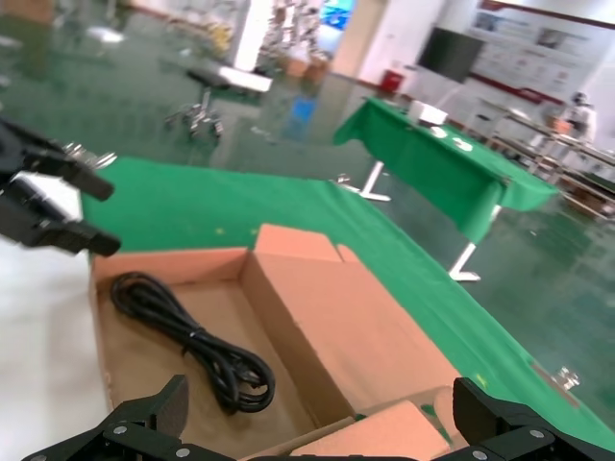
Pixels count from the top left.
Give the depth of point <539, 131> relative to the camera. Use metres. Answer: 5.169 m
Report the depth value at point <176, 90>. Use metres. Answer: 3.807 m
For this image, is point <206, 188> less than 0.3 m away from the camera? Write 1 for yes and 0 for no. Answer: 0
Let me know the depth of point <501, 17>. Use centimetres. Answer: 563.0 cm
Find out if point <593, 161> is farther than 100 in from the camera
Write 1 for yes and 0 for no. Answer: 1
